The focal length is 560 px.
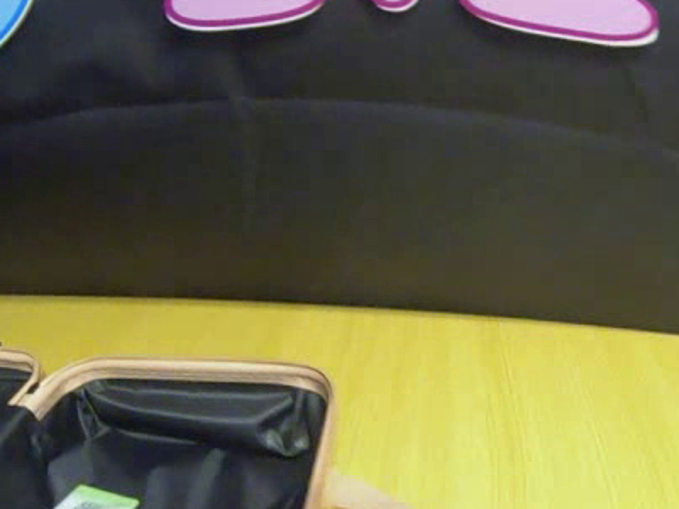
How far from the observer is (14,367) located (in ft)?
1.208

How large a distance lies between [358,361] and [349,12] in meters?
0.337

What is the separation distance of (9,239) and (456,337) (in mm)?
490

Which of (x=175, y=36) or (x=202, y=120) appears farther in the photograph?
(x=202, y=120)

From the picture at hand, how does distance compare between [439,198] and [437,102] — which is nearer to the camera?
[437,102]

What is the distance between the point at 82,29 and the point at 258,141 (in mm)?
192

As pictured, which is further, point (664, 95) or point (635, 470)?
point (664, 95)

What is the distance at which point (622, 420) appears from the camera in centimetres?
39.3

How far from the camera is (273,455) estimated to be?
1.118 ft

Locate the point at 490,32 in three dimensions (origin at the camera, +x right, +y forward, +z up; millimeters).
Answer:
(111, 372, 198)

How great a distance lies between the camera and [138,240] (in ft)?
1.723

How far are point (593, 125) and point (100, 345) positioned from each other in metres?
0.509

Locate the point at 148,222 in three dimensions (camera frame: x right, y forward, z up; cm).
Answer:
(-18.2, 50.7, 4.2)

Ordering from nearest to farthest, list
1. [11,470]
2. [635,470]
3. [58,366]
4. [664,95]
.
[11,470] → [635,470] → [664,95] → [58,366]

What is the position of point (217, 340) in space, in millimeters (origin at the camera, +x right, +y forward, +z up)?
(-120, 518, -94)

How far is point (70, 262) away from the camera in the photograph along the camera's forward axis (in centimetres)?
55.2

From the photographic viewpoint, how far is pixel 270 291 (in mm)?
549

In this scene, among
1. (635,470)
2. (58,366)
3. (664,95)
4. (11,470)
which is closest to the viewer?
(11,470)

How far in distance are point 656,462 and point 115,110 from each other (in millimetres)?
545

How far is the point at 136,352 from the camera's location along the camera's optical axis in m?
0.498

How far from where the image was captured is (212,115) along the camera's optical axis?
0.433 meters

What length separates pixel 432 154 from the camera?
1.437ft

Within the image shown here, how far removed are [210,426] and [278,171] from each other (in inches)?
9.70
